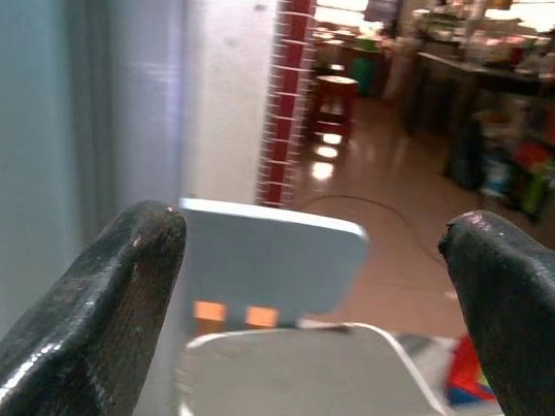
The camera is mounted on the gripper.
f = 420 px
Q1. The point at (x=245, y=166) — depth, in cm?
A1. 94.8 centimeters

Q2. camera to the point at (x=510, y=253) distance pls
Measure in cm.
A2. 7.8 centimeters

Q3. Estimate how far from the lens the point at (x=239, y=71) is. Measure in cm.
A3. 86.0 centimeters

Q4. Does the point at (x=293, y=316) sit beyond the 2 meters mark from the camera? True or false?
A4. false

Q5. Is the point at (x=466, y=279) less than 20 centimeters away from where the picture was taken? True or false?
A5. true

